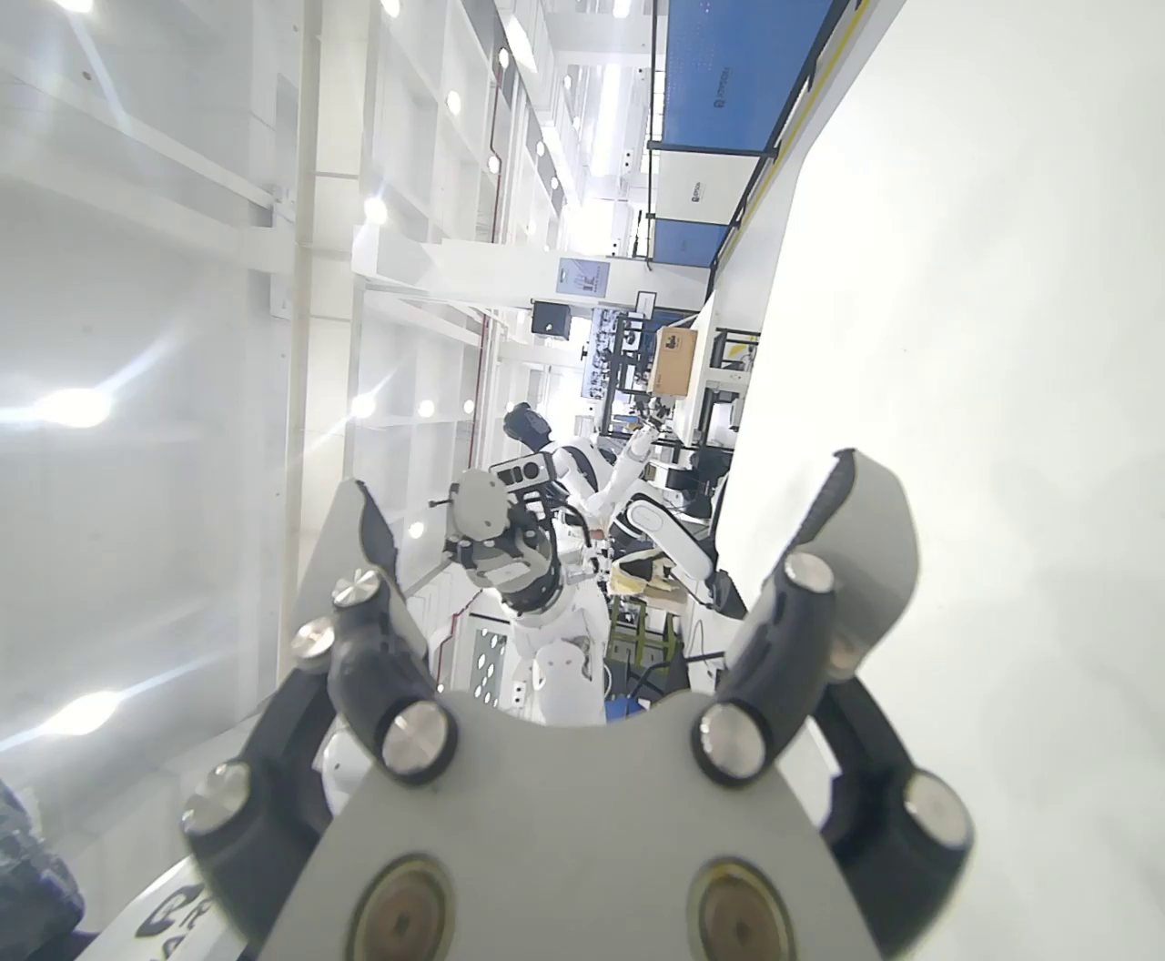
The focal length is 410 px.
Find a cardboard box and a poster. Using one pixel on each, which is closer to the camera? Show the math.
Cardboard box: pixel (676, 348), depth ~ 166.5 cm
Poster: pixel (578, 275), depth ~ 514.3 cm
Comparison: 166.5 < 514.3
Closer: cardboard box
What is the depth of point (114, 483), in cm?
303.2
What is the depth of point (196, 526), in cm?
371.2
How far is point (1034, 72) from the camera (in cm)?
19.3
